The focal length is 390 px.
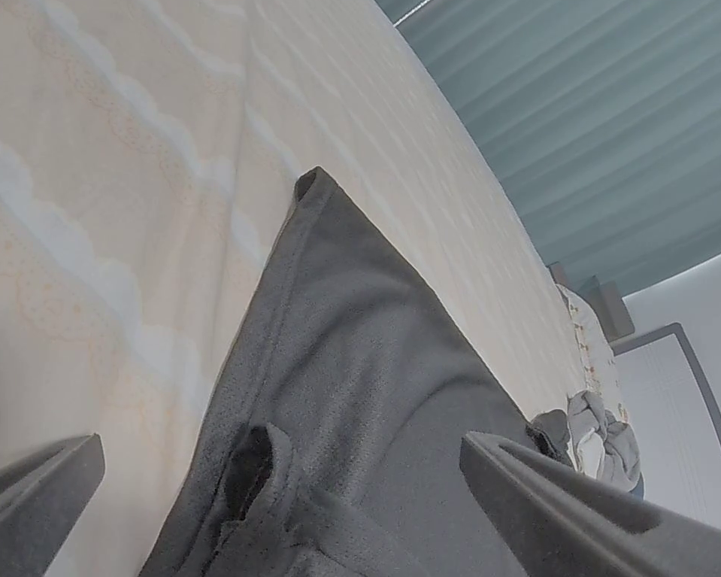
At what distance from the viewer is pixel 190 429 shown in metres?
0.118

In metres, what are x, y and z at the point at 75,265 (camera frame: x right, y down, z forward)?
(-0.089, -0.006, 0.101)

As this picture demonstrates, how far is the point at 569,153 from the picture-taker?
153.5cm

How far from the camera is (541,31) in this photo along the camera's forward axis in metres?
1.238

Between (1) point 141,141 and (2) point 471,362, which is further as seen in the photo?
(2) point 471,362

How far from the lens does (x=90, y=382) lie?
0.311 ft

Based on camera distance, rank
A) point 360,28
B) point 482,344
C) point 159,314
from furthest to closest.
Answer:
1. point 360,28
2. point 482,344
3. point 159,314

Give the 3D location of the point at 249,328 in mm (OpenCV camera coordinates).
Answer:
(-45, 17, 156)

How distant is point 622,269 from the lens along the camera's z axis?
1.869 meters

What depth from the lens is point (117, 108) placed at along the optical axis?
134 millimetres

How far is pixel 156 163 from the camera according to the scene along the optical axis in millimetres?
143

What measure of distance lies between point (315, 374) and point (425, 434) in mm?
108

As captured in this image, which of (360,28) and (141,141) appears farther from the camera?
(360,28)

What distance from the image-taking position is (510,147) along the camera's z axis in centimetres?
156.4

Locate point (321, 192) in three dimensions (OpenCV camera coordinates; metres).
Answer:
(-0.022, -0.056, 0.221)

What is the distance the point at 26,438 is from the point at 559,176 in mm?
1884

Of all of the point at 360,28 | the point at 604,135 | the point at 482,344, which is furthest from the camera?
the point at 604,135

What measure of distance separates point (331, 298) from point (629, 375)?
71.69 inches

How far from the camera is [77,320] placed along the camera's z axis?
3.82 inches

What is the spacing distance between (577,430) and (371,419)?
2.303ft

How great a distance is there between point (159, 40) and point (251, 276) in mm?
146

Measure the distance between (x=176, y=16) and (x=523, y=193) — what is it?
174.3 cm
